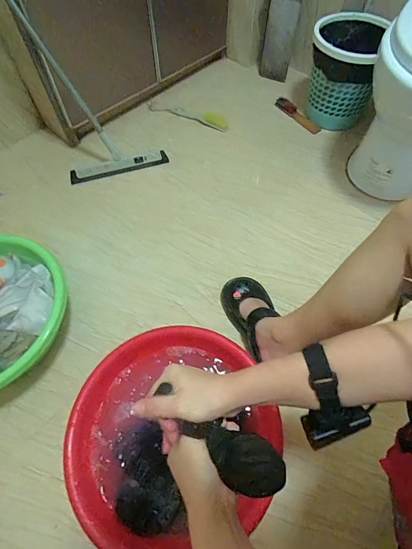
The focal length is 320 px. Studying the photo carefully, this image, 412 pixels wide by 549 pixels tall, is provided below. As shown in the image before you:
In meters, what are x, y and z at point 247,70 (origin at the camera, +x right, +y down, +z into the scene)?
(0.164, -0.818, 1.238)

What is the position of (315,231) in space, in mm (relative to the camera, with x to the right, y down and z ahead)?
(316, -127, 912)

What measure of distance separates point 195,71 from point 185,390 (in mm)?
1210

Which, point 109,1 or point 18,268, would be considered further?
point 109,1

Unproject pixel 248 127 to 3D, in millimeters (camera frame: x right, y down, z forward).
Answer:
(147, -517, 1097)

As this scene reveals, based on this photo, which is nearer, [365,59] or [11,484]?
[11,484]

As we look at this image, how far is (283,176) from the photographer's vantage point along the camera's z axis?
1.011 meters

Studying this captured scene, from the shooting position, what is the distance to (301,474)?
65.5cm

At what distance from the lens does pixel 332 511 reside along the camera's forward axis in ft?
2.042

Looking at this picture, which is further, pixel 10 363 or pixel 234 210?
pixel 234 210

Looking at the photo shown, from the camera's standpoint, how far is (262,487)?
0.345 metres

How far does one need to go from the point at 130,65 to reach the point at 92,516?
1239mm

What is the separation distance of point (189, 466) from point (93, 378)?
0.352 m

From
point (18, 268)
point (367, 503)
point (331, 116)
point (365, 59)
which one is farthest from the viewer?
point (331, 116)

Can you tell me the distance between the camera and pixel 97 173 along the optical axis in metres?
0.994

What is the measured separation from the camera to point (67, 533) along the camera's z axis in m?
0.610

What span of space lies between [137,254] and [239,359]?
40.7 centimetres

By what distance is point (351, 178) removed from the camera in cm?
94.9

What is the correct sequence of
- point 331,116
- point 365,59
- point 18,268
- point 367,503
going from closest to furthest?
1. point 367,503
2. point 18,268
3. point 365,59
4. point 331,116

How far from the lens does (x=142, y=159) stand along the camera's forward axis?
99.5 cm

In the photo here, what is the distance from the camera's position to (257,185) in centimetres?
99.7

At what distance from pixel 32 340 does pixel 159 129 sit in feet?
2.591

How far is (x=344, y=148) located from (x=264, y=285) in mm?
582
